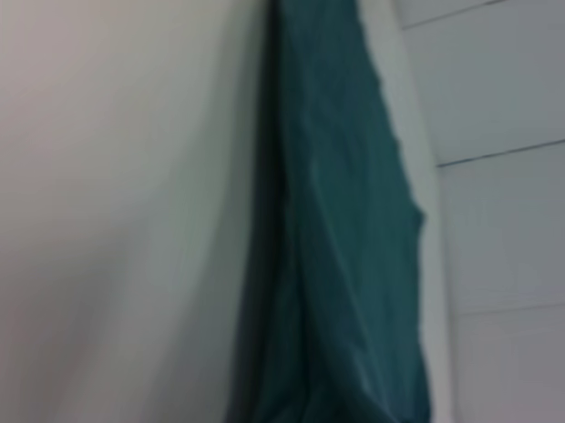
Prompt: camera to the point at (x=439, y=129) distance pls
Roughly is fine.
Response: about 1186 millimetres

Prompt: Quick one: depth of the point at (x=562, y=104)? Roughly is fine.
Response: about 1102 millimetres

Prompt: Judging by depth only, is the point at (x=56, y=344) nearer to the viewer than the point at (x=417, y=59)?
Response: yes

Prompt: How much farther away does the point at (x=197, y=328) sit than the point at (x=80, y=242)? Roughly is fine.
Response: about 58 millimetres

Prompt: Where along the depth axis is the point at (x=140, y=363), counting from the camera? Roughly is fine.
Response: about 212 millimetres

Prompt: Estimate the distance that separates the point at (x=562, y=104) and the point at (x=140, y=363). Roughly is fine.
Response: about 1108 millimetres

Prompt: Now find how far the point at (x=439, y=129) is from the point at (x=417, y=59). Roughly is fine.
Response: about 186 millimetres

